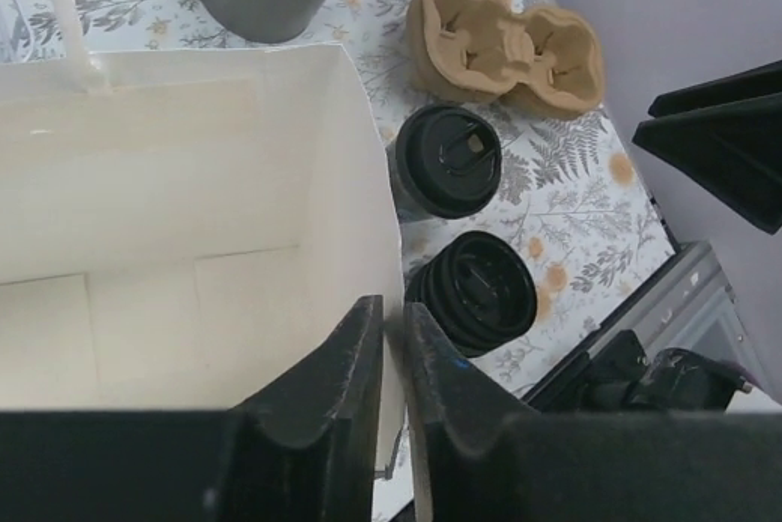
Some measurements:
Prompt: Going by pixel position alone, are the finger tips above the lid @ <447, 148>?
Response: no

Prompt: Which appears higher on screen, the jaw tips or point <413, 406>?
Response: the jaw tips

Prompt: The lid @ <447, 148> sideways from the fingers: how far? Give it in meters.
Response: 0.036 m to the right

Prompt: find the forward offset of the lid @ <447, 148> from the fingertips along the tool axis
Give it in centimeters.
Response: 24.6 cm

